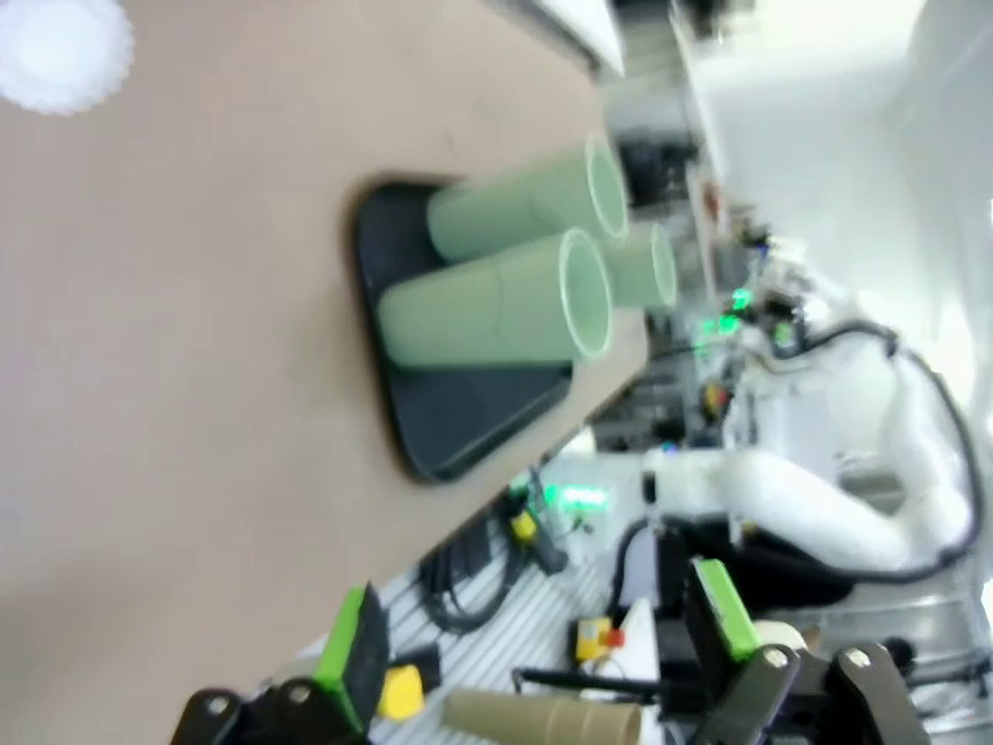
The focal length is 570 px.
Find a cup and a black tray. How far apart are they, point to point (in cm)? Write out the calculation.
Cup: at (553, 194), depth ≈ 40.8 cm
Black tray: at (453, 415), depth ≈ 49.6 cm
Difference in the image plane ≈ 18.8 cm
Depth difference = 49.6 - 40.8 = 8.8 cm
Straight-line distance = √(difference in the image plane² + depth difference²) = √(18.8² + 8.8²) = 20.8 cm
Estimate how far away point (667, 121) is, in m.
3.327
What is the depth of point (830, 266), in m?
4.085
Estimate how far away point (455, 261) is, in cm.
50.9
